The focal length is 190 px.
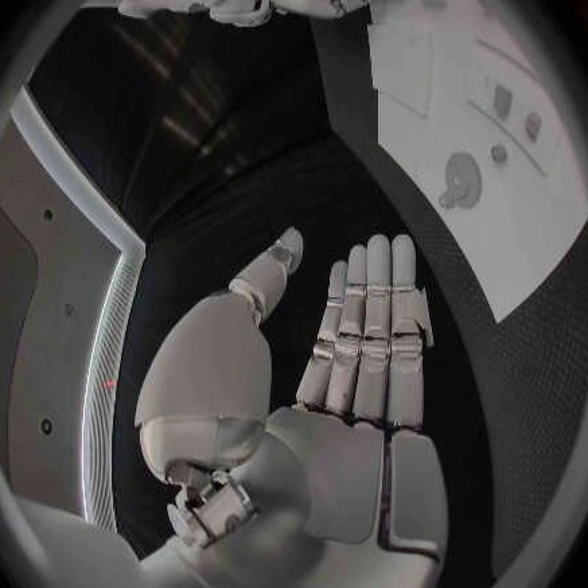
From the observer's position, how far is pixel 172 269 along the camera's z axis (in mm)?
1284

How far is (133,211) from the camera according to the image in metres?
1.378

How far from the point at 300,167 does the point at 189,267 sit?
97.9 centimetres

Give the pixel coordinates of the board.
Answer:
[498, 158]

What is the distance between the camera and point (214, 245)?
3.904 feet

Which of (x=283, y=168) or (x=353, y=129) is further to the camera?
(x=283, y=168)

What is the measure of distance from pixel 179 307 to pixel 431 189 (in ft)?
4.399

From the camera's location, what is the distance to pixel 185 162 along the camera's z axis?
120.1cm

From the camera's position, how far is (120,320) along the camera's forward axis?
1.265 meters

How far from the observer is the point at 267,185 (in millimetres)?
1234

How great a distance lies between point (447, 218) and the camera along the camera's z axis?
0.670ft

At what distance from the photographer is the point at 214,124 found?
3.465ft

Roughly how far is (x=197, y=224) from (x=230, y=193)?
345 millimetres

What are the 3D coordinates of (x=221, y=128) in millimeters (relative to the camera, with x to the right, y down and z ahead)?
(-514, -970, 1088)

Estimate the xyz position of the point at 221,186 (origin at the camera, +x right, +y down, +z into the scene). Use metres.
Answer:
(-0.615, -0.746, 1.423)

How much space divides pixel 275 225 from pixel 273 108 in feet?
2.327

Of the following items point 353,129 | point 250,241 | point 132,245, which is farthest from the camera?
point 132,245

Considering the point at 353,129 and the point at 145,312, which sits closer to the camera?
the point at 353,129
